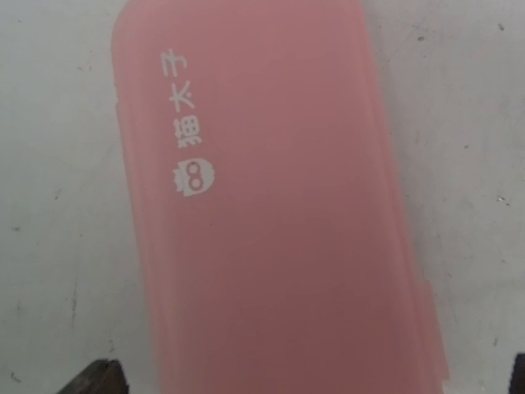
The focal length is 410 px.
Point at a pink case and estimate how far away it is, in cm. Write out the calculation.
Position in the image: (300, 354)
Edge pixels: (142, 265), (406, 224)
Size in the image = sqrt((406 - 142)^2 + (265 - 224)^2) = 267 px
Physical size: about 8.0 cm
Distance from the camera = focal length * physical size / size in the image = 410 * 8.0 / 267 = 12.3 cm
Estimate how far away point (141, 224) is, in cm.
12.3
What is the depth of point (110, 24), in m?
0.129
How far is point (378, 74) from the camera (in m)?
0.131
